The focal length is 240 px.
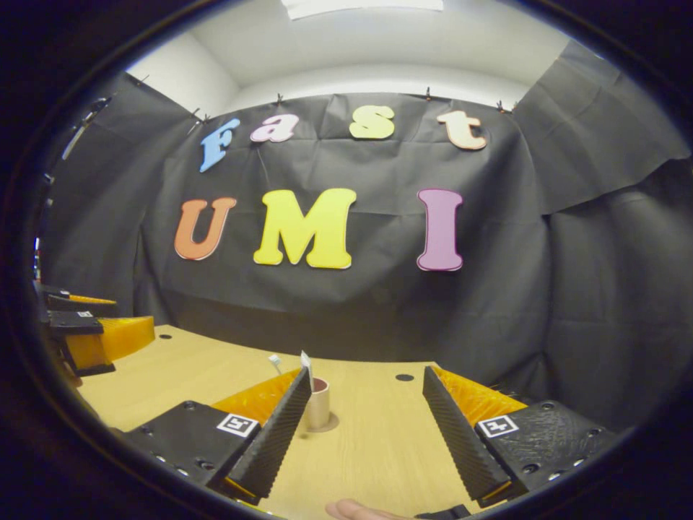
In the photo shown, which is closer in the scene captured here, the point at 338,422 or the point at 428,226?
the point at 338,422

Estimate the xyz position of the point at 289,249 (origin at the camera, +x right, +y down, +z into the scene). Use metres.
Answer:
(-0.183, -0.038, 0.733)

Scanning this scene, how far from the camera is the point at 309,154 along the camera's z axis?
748 mm

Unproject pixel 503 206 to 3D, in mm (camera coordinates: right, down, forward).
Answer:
(449, -180, 545)

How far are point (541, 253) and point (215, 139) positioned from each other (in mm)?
1330

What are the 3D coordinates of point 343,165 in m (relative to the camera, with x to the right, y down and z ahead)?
(-0.015, -0.363, 0.731)

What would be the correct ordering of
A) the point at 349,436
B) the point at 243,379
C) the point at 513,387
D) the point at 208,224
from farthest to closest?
the point at 208,224, the point at 513,387, the point at 243,379, the point at 349,436

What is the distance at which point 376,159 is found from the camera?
71.4 cm

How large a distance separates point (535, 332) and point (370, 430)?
596 millimetres

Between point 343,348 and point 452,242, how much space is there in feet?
1.65

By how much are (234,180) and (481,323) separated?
1.01 meters

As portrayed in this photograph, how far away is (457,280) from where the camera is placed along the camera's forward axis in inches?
23.83

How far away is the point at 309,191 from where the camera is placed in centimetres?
73.4

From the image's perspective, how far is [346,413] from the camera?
28.2 centimetres

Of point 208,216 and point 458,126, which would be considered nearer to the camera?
point 458,126

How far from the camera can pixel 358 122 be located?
2.426 feet

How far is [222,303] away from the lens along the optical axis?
73.4 cm

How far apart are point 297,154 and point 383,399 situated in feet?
2.81

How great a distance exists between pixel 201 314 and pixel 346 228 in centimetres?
64.0

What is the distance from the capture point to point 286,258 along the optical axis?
73.7 centimetres

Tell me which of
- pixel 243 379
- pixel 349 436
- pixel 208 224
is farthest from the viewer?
pixel 208 224

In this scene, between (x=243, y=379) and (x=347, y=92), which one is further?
(x=347, y=92)

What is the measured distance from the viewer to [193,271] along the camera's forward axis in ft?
2.39
